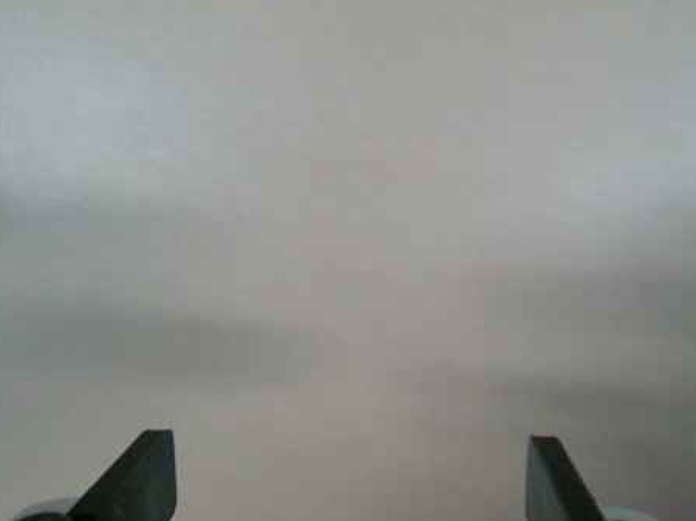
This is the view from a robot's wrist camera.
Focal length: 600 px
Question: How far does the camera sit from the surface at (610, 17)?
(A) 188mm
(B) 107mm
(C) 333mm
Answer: C

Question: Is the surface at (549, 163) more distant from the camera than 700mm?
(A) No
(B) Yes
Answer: A

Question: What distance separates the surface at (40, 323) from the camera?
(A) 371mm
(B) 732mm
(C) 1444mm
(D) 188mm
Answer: A

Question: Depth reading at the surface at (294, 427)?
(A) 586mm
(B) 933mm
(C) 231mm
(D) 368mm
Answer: D

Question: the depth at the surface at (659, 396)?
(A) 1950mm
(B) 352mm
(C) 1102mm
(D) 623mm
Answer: B

